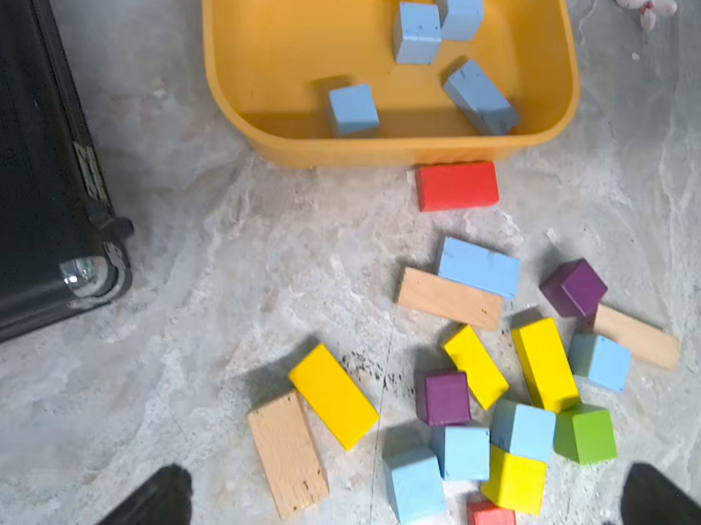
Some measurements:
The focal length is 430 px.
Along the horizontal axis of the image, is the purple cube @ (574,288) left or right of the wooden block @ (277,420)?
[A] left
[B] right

B

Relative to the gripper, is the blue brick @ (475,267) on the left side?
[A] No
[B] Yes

A

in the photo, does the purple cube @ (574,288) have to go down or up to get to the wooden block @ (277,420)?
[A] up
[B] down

B

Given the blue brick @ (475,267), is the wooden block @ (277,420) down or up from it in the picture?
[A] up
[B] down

B

